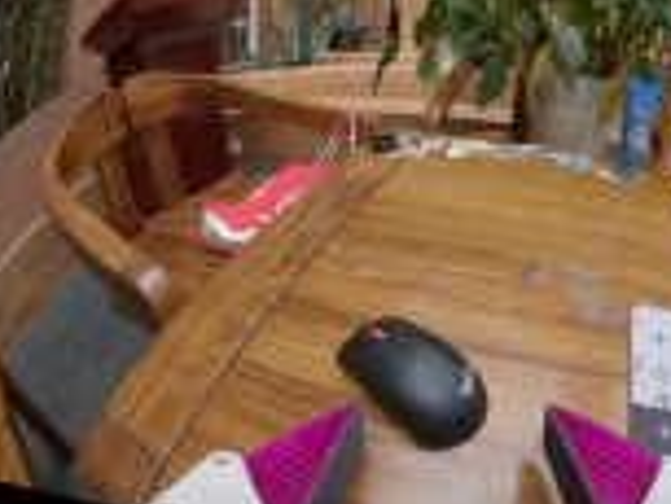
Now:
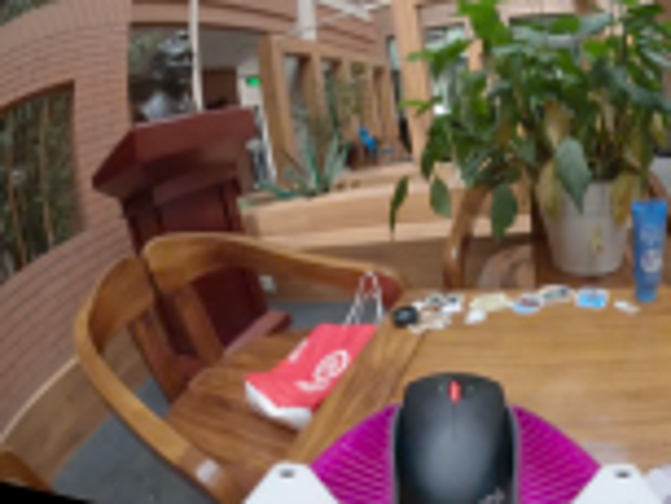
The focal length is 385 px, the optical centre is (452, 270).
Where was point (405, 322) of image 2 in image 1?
[383, 148]
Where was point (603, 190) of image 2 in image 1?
[593, 85]
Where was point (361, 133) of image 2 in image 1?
[350, 19]
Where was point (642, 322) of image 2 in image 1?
[624, 189]
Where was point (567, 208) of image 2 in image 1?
[556, 89]
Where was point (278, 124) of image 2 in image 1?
[269, 0]
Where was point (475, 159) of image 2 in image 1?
[470, 36]
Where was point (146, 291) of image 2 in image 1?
[120, 125]
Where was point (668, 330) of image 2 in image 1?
[649, 201]
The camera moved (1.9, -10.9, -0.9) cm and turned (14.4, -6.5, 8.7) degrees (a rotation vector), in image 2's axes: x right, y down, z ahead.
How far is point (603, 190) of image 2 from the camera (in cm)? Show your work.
Same point in image 1: (593, 85)
Lens distortion: too large to triangulate
Depth by eye ~ 91.8 cm
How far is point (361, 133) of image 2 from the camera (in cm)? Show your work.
Same point in image 1: (350, 19)
Lens distortion: too large to triangulate
Depth by eye ~ 620.1 cm
